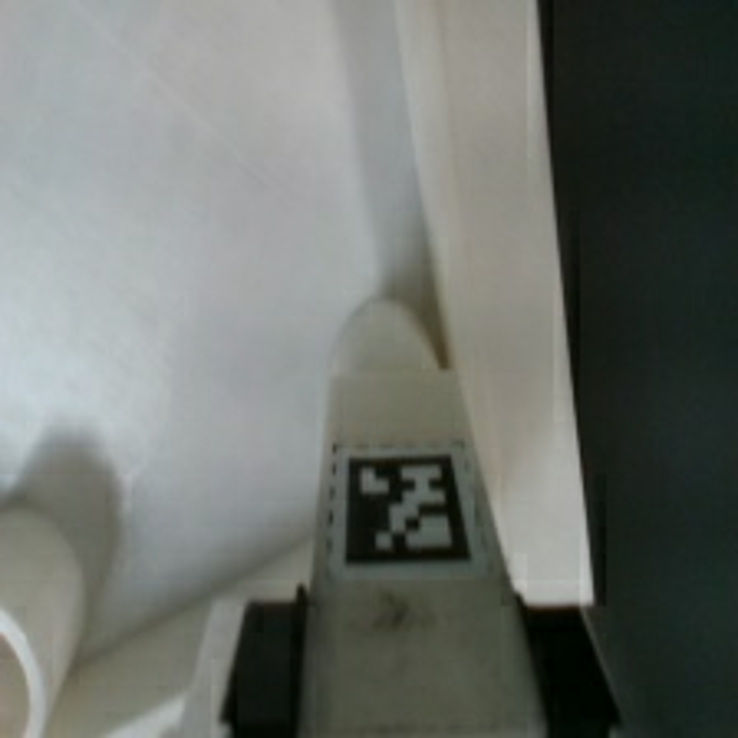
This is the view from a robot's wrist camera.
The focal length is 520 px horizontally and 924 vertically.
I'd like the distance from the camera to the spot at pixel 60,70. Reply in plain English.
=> The z-distance from the camera to the spot at pixel 60,70 is 5.3 inches.
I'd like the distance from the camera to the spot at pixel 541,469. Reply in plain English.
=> The z-distance from the camera to the spot at pixel 541,469 is 5.4 inches.
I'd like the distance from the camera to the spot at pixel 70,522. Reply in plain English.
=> The z-distance from the camera to the spot at pixel 70,522 is 6.3 inches.
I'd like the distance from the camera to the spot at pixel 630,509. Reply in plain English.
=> The z-distance from the camera to the spot at pixel 630,509 is 6.8 inches.
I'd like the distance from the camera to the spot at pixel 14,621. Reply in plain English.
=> The z-distance from the camera to the spot at pixel 14,621 is 5.4 inches.
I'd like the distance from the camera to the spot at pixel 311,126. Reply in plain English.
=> The z-distance from the camera to the spot at pixel 311,126 is 5.6 inches.
